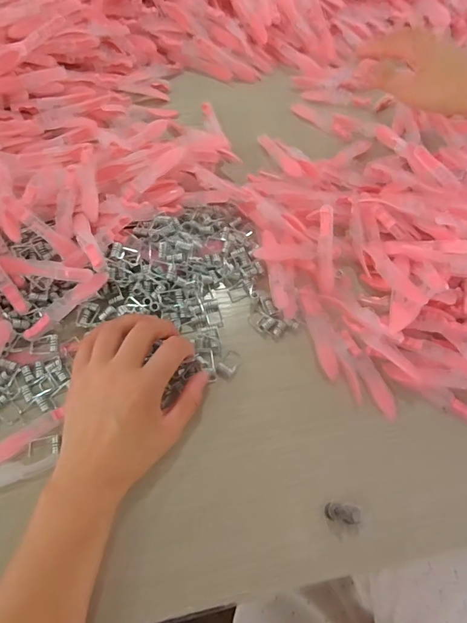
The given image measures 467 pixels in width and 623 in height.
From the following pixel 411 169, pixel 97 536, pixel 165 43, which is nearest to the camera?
pixel 97 536

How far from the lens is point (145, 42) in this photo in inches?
17.97

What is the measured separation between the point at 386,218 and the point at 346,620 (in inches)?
17.63

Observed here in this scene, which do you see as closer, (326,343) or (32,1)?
(326,343)

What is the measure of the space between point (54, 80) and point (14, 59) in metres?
0.039

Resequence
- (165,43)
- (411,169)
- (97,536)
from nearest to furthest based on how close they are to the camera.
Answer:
(97,536) < (411,169) < (165,43)

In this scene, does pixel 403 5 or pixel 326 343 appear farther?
pixel 403 5

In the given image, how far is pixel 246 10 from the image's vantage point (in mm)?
459

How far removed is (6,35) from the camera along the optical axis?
0.404 m

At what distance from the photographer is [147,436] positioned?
0.280 meters

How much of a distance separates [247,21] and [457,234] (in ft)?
1.124

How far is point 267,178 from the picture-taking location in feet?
1.323

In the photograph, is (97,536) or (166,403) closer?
(97,536)

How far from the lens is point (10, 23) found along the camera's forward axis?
399mm

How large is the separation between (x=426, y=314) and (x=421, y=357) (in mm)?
36

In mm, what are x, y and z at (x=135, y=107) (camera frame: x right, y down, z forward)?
(-103, -215, 427)

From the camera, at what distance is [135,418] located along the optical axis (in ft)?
0.891

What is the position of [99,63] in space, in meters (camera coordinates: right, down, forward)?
(-0.145, -0.268, 0.438)

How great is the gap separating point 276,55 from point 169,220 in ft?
0.865

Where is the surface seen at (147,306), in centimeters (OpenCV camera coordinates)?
(-7.3, -0.4, 34.2)

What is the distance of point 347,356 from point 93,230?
23.9cm

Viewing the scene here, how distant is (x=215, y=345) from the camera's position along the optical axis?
1.102ft

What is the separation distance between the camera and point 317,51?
0.470 metres
